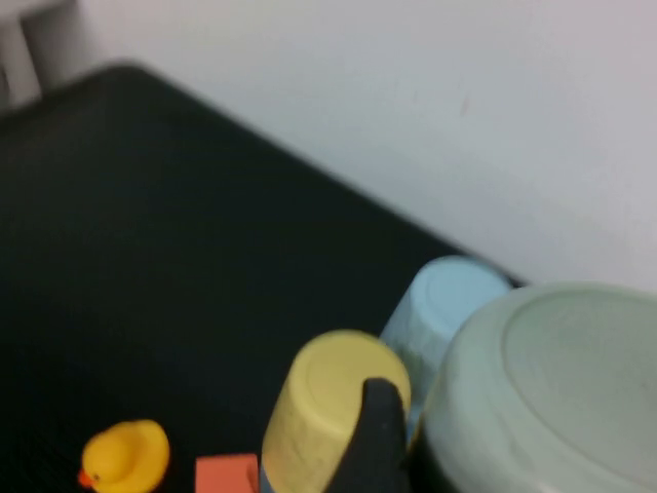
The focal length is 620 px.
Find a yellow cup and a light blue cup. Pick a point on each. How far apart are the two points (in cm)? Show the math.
Yellow cup: at (315, 413), depth ≈ 27.6 cm
Light blue cup: at (450, 288), depth ≈ 34.0 cm
Difference across the image ≈ 9.0 cm
Depth difference = 34.0 - 27.6 = 6.4 cm
Distance = √(difference across the image² + depth difference²) = √(9.0² + 6.4²) = 11.0 cm
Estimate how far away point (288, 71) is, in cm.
57.3
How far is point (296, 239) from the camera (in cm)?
55.5
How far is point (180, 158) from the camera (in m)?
0.60
